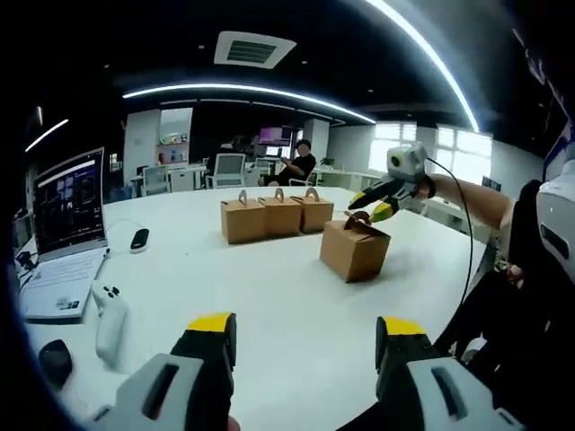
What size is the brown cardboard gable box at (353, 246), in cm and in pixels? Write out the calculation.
True span ≈ 11.0 cm
Edge pixels: (332, 268), (373, 227)
Apparent span = √((373 − 332)² + (268 − 227)²) = 58 px
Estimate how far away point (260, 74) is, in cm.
247.5
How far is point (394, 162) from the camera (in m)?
0.34
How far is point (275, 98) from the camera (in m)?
4.14
